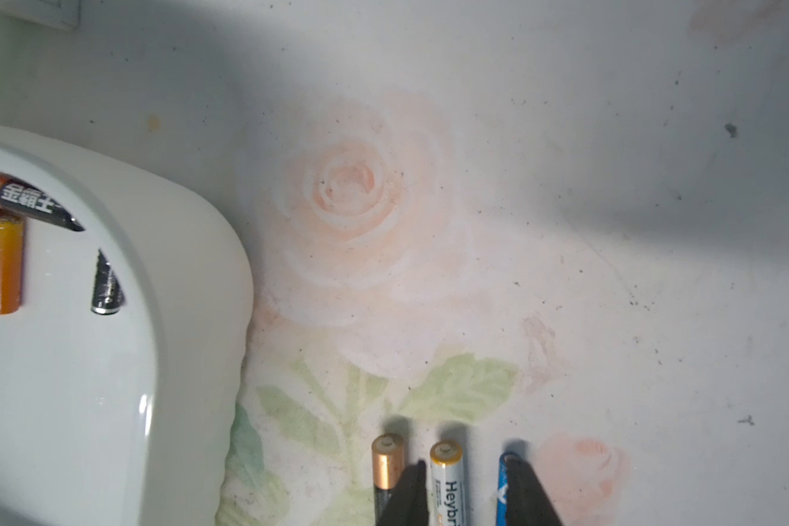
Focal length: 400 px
How far are the pincers' tips from the white battery near <449, 494>? (in centimetres) Return JSON.
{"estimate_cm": 8.7}
How far are the pincers' tips from the yellow battery near <6, 227>? (in centimetres) Return JSON.
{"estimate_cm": 22.4}
